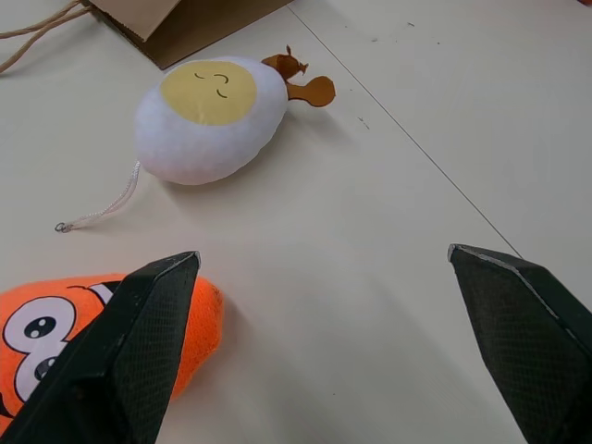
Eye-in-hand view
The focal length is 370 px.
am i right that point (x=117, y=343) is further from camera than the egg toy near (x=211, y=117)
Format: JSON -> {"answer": false}
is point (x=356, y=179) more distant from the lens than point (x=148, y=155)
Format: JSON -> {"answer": true}
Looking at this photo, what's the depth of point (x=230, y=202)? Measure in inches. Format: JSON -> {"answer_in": 8.6}
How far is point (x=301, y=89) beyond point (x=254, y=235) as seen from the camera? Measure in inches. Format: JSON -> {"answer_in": 1.3}
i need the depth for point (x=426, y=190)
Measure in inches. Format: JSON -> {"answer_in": 9.4}
